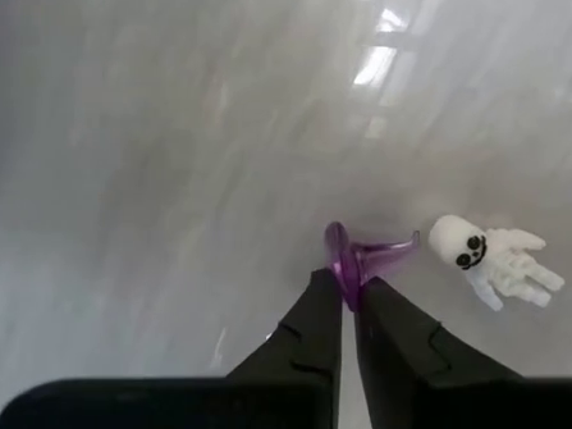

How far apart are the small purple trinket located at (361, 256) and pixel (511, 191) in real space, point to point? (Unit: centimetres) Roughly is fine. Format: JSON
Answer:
{"estimate_cm": 4}
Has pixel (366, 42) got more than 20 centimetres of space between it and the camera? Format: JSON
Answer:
{"estimate": false}
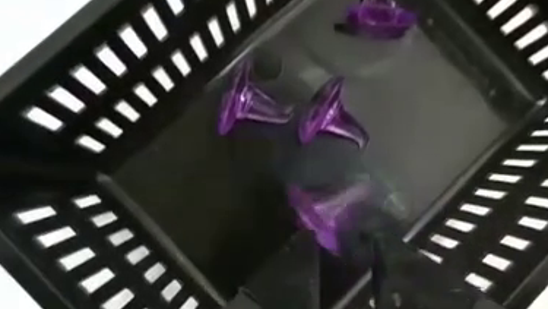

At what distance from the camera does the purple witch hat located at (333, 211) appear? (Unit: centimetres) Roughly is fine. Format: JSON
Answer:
{"estimate_cm": 15}
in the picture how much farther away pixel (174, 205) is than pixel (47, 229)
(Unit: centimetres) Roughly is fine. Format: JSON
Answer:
{"estimate_cm": 4}
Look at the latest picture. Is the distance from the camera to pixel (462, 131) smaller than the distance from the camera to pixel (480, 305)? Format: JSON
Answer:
{"estimate": false}
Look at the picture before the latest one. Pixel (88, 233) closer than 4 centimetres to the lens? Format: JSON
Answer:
{"estimate": false}
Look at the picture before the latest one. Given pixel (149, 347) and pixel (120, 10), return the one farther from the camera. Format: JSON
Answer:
{"estimate": "pixel (149, 347)"}
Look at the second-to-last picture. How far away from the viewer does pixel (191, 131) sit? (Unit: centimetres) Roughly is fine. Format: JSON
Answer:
{"estimate_cm": 9}
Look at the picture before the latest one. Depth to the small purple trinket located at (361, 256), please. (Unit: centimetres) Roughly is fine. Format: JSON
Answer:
{"estimate_cm": 10}
